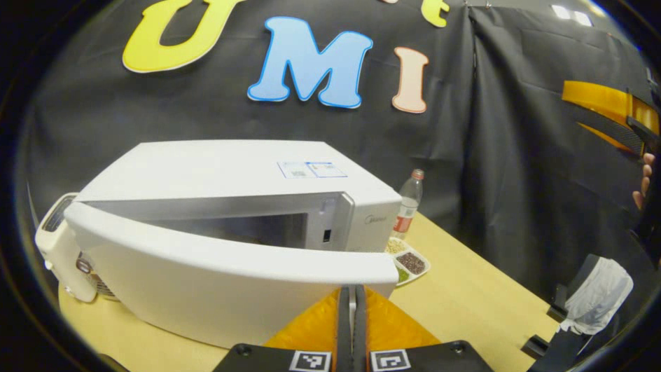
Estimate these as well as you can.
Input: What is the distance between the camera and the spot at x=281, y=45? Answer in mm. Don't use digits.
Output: Five hundred one millimetres.
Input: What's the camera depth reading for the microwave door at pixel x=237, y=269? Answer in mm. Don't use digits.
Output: One hundred sixteen millimetres.
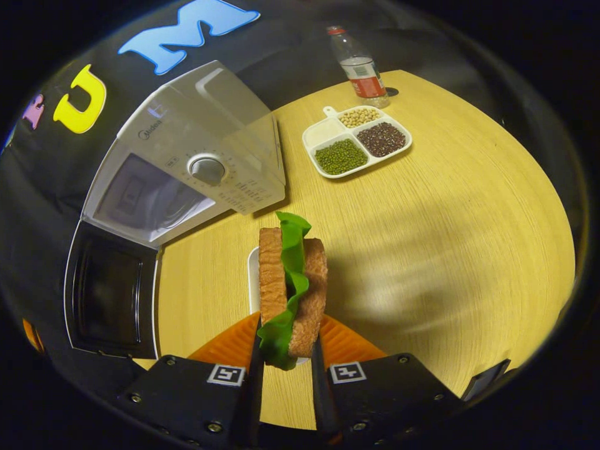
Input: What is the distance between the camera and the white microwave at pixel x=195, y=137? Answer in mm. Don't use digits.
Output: One hundred fifty-eight millimetres.
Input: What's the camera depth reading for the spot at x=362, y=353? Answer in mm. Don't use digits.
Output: Eighty millimetres.
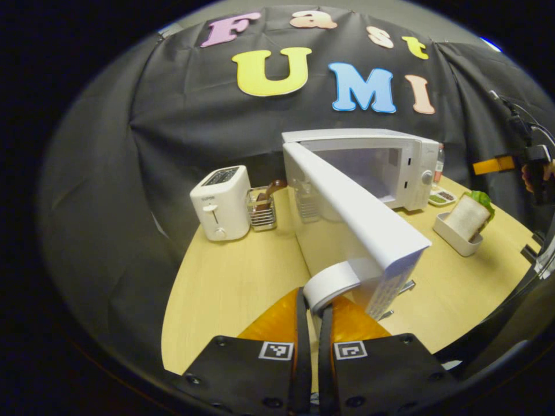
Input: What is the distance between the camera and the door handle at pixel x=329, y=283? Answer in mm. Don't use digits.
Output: One hundred ten millimetres.
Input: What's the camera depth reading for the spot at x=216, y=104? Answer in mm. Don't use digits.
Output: Six hundred eight millimetres.
